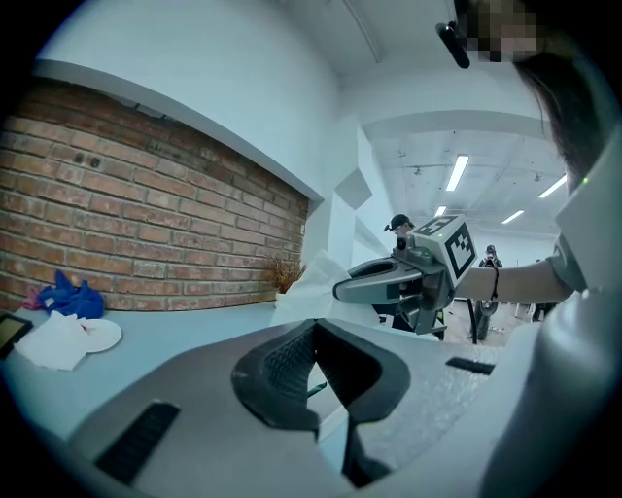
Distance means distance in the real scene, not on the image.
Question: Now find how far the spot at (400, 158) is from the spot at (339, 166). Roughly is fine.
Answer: Straight line: 2412 mm.

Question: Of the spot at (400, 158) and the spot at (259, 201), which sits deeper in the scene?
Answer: The spot at (400, 158) is further.

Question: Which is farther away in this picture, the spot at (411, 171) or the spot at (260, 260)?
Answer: The spot at (411, 171).

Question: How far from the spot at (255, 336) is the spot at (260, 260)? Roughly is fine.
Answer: I'd say 694 mm.

